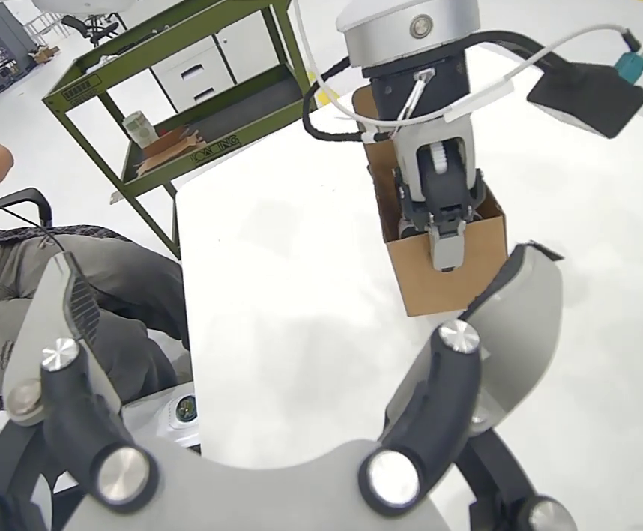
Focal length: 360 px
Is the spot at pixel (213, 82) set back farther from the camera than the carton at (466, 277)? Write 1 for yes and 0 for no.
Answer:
1
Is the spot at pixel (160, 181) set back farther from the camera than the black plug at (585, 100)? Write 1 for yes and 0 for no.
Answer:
1
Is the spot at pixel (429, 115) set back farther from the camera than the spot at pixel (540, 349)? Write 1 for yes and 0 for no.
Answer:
1
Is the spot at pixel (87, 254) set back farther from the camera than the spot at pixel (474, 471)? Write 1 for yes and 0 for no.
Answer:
1
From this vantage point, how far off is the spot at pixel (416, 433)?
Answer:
2.9 inches
